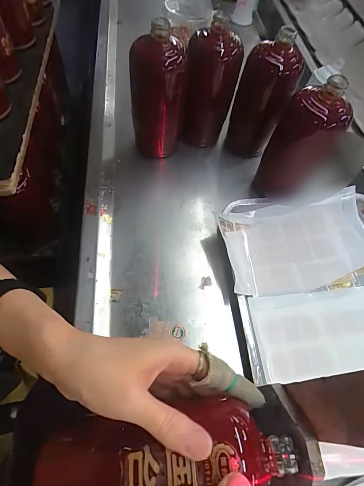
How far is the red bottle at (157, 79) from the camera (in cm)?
45.0
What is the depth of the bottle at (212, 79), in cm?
48.0
